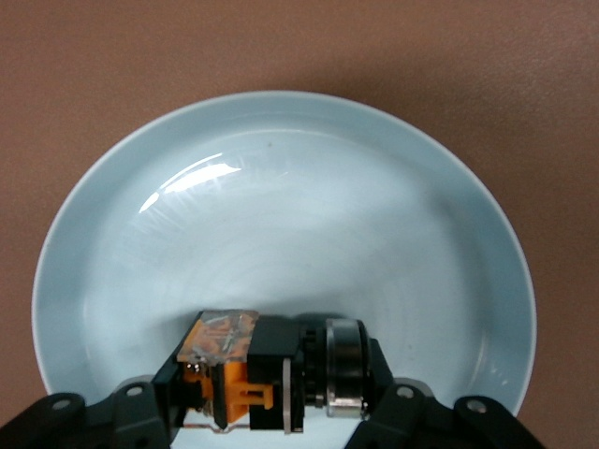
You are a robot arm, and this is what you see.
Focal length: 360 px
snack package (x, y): snack package not found
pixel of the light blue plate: <281, 187>
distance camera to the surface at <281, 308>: 144 mm
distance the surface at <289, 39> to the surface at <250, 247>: 76 mm
